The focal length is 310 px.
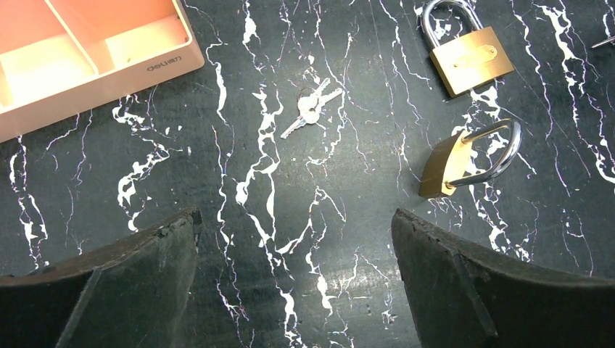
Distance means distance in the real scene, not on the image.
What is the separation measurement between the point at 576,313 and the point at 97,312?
3.72 inches

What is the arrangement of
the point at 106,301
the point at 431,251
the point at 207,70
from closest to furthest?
1. the point at 106,301
2. the point at 431,251
3. the point at 207,70

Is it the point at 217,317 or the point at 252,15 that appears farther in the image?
the point at 252,15

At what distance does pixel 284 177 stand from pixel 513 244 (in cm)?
22.6

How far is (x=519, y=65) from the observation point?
31.7cm

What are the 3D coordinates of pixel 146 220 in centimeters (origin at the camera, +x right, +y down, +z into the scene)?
(-14.2, 3.9, 28.4)

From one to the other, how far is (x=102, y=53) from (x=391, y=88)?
27.1 cm

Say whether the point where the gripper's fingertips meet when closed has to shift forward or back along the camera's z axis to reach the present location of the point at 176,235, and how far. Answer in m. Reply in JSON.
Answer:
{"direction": "back", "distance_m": 0.033}

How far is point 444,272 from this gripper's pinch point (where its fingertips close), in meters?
0.072

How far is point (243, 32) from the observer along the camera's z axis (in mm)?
310

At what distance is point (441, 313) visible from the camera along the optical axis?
0.318 feet

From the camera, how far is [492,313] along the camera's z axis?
0.072 m

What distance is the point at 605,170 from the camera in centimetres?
30.7

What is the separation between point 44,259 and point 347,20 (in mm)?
362

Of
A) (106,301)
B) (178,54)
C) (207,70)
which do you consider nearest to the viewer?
(106,301)

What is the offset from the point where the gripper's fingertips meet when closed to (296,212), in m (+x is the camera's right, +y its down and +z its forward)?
(-0.002, 0.015, 0.141)

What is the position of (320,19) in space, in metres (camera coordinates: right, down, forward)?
(0.019, -0.159, 0.315)

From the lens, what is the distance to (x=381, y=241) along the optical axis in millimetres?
290

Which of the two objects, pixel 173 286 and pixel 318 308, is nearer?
pixel 173 286

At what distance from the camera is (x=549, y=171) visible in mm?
305

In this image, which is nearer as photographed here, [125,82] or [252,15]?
[125,82]

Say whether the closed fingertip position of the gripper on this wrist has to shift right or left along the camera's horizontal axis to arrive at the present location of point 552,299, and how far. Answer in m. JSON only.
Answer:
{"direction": "right", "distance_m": 0.047}

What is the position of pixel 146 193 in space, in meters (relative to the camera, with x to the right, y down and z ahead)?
(-0.143, 0.015, 0.287)

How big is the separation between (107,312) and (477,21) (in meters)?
0.380

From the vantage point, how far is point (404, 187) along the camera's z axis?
11.70 inches

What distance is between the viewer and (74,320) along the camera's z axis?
0.064 metres

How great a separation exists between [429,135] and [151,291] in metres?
0.279
